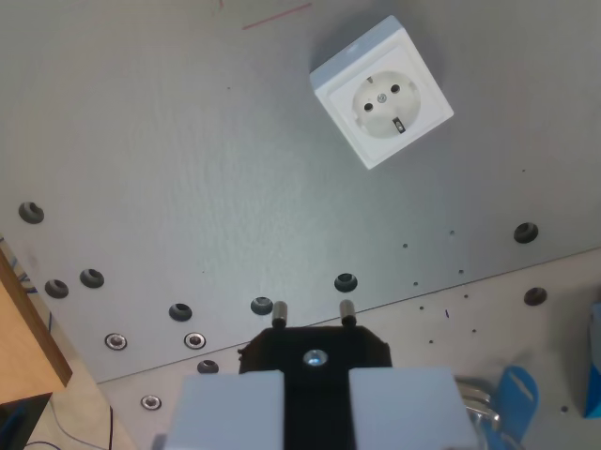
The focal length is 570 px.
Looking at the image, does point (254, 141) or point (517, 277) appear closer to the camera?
point (254, 141)

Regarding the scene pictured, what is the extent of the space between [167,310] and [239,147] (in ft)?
0.485

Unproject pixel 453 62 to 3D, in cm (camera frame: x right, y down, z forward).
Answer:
(9.7, -11.2, 36.8)

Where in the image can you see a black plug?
(315,352)

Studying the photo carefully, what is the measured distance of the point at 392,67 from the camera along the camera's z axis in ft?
1.048

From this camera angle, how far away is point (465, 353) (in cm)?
47.6

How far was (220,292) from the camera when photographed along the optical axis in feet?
1.453

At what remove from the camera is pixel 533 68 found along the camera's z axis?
37.2 centimetres

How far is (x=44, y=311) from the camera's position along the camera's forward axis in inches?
18.73

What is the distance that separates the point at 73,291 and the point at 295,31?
0.254 meters

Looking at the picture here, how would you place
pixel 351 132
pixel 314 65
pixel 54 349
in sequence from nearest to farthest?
pixel 351 132 → pixel 314 65 → pixel 54 349

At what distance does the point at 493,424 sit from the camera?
0.490m

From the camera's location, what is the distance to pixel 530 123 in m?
0.388

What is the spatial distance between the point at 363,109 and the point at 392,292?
161 mm

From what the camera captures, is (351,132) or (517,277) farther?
(517,277)

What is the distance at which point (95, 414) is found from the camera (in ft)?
5.611

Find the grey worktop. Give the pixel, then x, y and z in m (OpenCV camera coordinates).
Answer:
(169,169), at (-0.092, -0.047, 0.395)

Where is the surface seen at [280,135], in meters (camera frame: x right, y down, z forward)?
(-0.015, -0.069, 0.386)

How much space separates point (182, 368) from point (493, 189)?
0.933ft
